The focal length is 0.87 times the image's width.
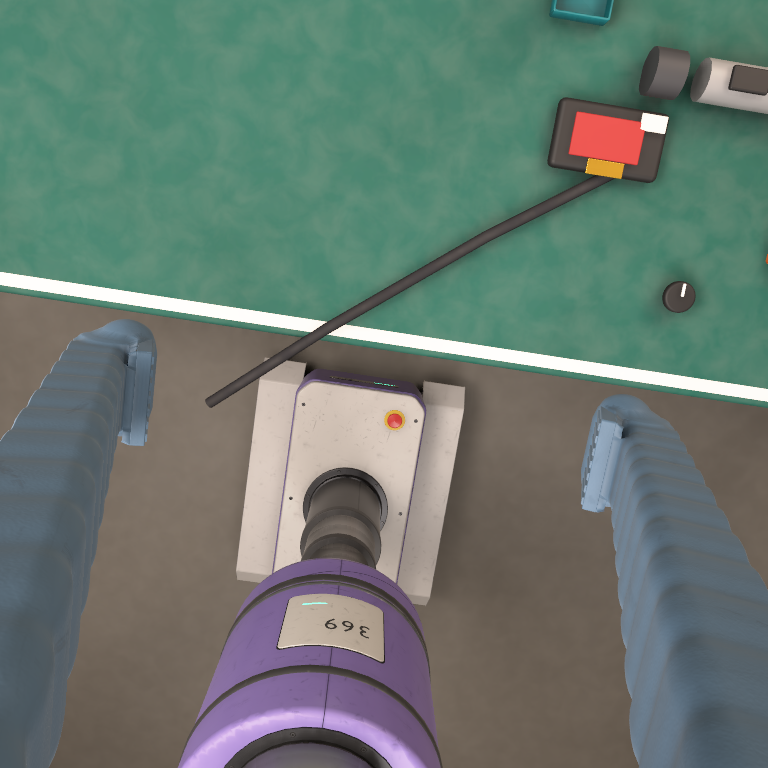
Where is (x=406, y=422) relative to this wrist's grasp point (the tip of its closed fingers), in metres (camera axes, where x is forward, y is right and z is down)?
(1.226, 0.056, 0.076)

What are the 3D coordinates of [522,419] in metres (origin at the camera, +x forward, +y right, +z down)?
(1.776, 0.366, 0.094)

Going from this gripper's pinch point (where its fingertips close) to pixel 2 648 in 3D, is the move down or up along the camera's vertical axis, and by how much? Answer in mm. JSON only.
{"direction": "down", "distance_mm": 21}

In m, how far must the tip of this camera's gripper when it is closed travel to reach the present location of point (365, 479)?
1.261

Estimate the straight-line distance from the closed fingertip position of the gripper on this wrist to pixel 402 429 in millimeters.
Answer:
1233

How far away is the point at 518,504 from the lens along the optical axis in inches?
71.68

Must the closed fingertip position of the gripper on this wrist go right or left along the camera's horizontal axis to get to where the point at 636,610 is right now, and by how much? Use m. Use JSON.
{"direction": "right", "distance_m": 0.061}

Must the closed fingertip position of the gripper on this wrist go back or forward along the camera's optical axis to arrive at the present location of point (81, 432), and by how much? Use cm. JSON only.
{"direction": "back", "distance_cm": 13.9}

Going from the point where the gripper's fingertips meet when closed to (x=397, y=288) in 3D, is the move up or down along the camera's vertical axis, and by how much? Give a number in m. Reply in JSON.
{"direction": "up", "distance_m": 0.144}

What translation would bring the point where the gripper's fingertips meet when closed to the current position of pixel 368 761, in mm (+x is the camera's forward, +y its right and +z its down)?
(357, -11, 359)

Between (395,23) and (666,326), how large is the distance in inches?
22.08

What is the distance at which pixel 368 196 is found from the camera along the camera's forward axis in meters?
0.930

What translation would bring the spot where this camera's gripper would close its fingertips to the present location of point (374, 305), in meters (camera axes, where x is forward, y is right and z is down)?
(0.645, -0.009, -0.122)

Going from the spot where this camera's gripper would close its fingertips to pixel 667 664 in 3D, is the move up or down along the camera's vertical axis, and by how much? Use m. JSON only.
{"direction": "down", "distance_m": 0.035}

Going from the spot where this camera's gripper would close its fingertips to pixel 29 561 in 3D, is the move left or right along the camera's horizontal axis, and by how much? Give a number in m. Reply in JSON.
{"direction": "left", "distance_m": 0.049}

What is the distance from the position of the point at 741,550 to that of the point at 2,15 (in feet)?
3.505

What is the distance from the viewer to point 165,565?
1.842 m

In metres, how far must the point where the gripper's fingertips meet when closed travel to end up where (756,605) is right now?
0.194

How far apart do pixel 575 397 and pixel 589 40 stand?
3.367 ft

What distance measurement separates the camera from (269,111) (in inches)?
35.75
